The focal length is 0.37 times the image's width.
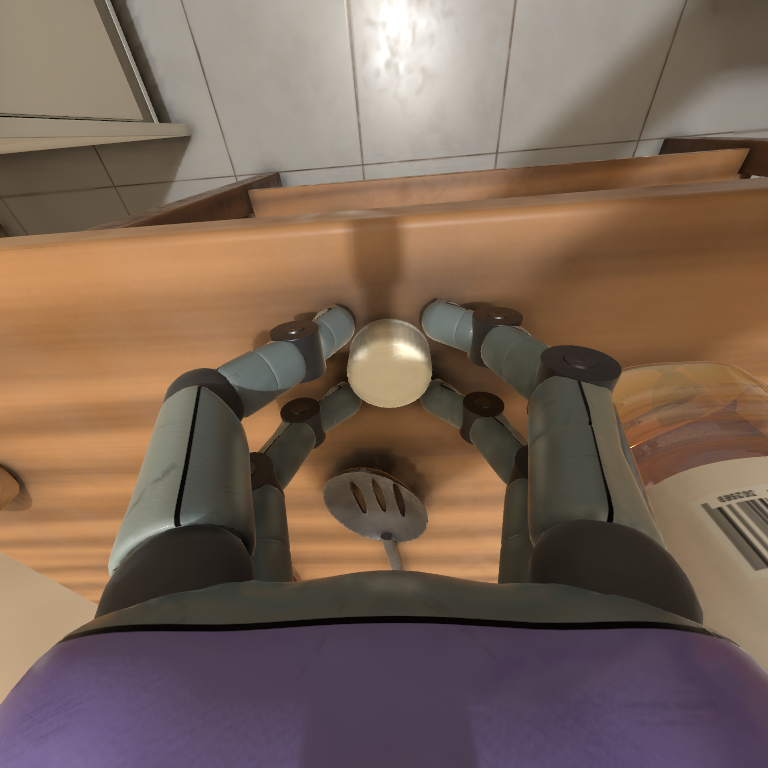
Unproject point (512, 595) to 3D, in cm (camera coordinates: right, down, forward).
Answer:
(1.5, 2.4, 3.6)

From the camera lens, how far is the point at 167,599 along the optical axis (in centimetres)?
3.6

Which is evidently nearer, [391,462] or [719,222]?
[719,222]

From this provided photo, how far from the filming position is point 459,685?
0.98 inches

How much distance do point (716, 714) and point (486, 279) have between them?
11.9 cm

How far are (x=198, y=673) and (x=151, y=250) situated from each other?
13.8cm

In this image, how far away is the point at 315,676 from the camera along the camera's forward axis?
26 mm

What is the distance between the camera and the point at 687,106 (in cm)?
64.5

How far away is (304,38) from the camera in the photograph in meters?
0.597

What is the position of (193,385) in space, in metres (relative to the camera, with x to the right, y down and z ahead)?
(-0.046, 0.000, 0.076)

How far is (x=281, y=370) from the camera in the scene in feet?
0.303

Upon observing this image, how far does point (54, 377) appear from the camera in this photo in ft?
0.519

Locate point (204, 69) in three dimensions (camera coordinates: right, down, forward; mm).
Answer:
(-357, -626, 626)

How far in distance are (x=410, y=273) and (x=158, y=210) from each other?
0.420 metres

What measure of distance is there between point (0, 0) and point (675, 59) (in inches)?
41.02

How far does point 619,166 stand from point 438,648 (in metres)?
0.748

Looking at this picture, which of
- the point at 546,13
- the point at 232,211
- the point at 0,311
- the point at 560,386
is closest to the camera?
the point at 560,386

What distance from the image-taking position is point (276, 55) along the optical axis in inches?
24.09

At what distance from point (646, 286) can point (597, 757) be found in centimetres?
14.8

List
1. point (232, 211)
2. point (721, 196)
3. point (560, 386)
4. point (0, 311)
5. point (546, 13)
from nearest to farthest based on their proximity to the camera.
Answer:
point (560, 386)
point (721, 196)
point (0, 311)
point (232, 211)
point (546, 13)

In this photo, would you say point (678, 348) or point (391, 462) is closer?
point (678, 348)

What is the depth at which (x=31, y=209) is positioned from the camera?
2.595 feet
